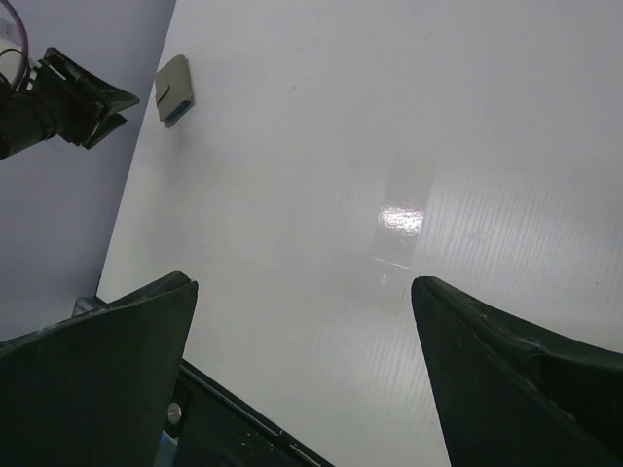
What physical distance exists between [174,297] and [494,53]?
377mm

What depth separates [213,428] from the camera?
1.609 ft

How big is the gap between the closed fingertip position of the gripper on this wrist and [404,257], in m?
0.254

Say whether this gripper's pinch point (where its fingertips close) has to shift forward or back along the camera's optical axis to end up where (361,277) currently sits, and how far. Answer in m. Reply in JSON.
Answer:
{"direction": "forward", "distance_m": 0.257}

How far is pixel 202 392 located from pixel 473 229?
1.287ft

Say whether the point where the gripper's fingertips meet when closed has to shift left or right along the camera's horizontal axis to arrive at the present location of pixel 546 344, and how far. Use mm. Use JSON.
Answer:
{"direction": "right", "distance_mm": 51}

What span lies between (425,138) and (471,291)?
0.156m

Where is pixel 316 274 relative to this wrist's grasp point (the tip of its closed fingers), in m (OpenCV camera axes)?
(0.010, 0.026, 0.288)

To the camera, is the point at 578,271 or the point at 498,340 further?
the point at 578,271

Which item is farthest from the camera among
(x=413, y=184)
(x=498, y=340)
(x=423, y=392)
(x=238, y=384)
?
(x=238, y=384)

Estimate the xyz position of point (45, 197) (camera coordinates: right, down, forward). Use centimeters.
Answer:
(-48.6, -7.1, 70.5)

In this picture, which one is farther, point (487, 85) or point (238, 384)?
point (238, 384)

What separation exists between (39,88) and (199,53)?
0.255 metres

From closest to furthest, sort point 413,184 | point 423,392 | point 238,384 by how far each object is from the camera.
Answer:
point 423,392 → point 413,184 → point 238,384

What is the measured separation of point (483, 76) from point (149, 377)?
15.11 inches

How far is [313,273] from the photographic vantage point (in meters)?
0.440

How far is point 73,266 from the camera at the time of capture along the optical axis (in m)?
0.771

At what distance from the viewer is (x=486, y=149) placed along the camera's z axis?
0.356 metres

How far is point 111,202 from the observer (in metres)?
0.798

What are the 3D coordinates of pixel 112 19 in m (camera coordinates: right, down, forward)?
(-0.372, -0.405, 0.720)

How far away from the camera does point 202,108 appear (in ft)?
1.941

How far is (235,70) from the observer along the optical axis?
567 mm

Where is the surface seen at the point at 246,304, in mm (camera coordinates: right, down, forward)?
(-80, 87, 488)

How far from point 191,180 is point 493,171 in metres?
0.415

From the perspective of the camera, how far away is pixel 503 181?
1.130 feet

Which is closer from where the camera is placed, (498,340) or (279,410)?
(498,340)

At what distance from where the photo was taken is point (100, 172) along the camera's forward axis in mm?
770
